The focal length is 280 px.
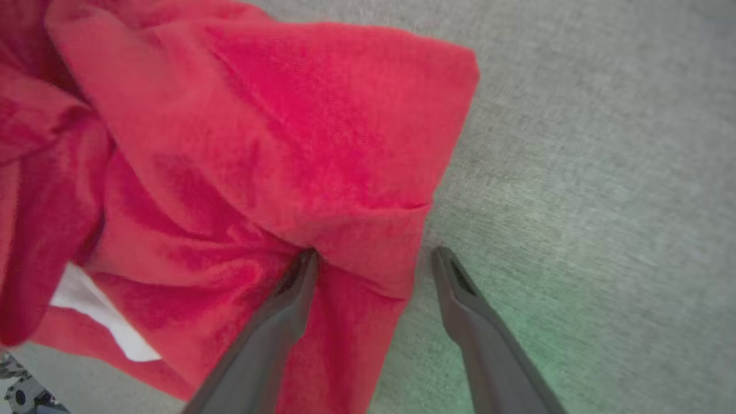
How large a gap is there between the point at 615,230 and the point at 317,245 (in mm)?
96

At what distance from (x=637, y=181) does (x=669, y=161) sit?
12 millimetres

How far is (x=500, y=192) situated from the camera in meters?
0.09

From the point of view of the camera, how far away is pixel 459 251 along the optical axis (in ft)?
0.31

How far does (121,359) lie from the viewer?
4.55 inches

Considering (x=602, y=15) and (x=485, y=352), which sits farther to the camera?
(x=602, y=15)

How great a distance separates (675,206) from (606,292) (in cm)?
3.5

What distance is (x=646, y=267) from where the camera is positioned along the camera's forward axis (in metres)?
0.09

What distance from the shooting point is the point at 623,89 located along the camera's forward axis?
0.09m

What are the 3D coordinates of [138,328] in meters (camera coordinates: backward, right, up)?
(-0.101, -0.084, -0.044)

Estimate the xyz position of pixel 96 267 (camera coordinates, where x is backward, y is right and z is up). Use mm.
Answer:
(-106, -105, -23)

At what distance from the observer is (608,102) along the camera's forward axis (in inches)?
3.52

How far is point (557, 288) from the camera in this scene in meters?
0.09

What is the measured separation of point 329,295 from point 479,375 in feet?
0.17

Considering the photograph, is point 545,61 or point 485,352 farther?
point 545,61

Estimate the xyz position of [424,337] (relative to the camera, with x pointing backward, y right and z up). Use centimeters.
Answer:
(-9.7, 1.9, -4.5)

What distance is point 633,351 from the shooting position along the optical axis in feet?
0.28

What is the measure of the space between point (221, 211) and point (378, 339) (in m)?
0.07

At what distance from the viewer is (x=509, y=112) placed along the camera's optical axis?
0.305ft

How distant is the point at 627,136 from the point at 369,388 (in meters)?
0.12
